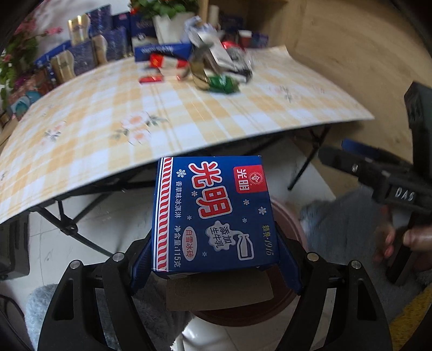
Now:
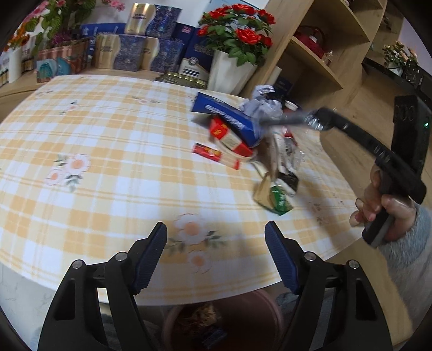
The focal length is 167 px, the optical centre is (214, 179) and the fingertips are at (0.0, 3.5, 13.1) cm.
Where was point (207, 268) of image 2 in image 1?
[146, 139]
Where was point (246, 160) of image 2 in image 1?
[187, 69]
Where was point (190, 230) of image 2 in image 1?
[134, 121]
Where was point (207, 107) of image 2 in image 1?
[142, 51]
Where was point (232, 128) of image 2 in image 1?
[168, 55]
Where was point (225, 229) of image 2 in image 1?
[165, 112]
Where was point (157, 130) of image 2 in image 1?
[112, 85]
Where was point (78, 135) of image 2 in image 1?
[56, 117]
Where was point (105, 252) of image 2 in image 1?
[72, 158]
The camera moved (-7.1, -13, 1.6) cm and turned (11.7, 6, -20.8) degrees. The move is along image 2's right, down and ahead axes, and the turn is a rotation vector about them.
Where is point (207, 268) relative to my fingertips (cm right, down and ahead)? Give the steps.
Same point in image 1: (146, 139)
Lens distortion: too large to triangulate
Depth by eye ≈ 15.5 cm
Right of the camera ≈ -0.7 cm
Down from the camera ≈ 9.2 cm
Offset = (right, down, depth) - fingertips = (-0.7, 9.2, 15.5) - (0.0, 3.5, 13.1) = (-0.7, 5.7, 2.4) cm
If I closed now, would that point be between the fingertips? no
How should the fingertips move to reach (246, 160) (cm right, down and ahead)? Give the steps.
Same point in image 1: (187, 69)
Lens distortion: too large to triangulate
Depth by eye ≈ 30.7 cm
Right of the camera ≈ 6.0 cm
Down from the camera ≈ -3.6 cm
Offset = (right, down, depth) - fingertips = (6.0, -3.6, 30.7) - (0.0, 3.5, 13.1) = (6.0, -7.1, 17.6) cm
If I closed now, would that point be between the fingertips? no
